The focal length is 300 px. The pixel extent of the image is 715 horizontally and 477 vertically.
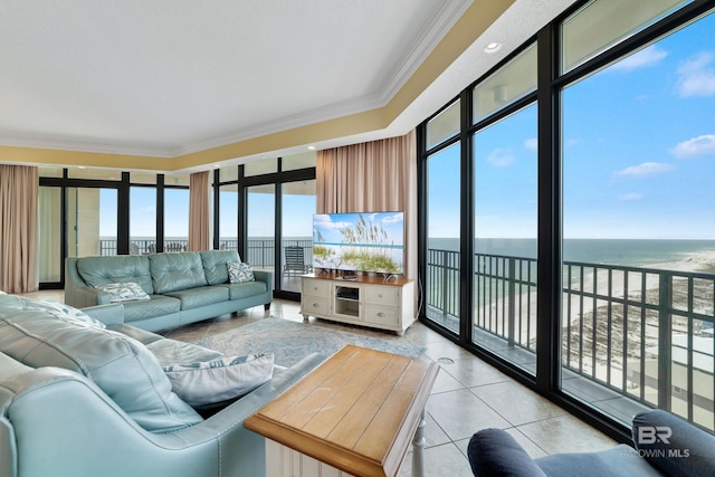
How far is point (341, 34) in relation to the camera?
248 centimetres

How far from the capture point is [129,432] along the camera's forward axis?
0.72 metres

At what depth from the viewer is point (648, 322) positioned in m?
1.91

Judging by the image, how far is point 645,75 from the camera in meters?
1.75

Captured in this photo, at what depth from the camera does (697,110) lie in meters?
1.52

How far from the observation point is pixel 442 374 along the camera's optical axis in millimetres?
2486

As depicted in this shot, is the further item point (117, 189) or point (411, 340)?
point (117, 189)

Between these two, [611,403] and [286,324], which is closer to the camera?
[611,403]

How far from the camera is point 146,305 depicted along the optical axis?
3.16 metres

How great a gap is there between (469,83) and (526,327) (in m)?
2.37

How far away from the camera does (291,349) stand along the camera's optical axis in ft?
9.90

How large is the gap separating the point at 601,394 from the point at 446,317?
6.50 feet

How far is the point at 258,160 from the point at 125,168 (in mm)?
2688

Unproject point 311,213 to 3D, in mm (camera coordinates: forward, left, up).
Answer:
(5176, 789, 418)

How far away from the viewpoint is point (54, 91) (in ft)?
11.2

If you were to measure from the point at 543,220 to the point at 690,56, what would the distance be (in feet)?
3.49

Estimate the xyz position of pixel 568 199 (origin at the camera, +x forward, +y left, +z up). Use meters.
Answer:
(2.07, -1.43, 0.27)

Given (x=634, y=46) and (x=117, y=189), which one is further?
(x=117, y=189)

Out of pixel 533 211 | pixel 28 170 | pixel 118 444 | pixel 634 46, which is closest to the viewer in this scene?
pixel 118 444

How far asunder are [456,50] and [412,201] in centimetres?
187

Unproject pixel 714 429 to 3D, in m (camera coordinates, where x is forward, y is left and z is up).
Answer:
(1.51, -1.77, -0.95)

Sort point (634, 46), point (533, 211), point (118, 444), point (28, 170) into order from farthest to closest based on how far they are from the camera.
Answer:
point (28, 170) → point (533, 211) → point (634, 46) → point (118, 444)

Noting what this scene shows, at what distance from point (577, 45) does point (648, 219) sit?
120 centimetres
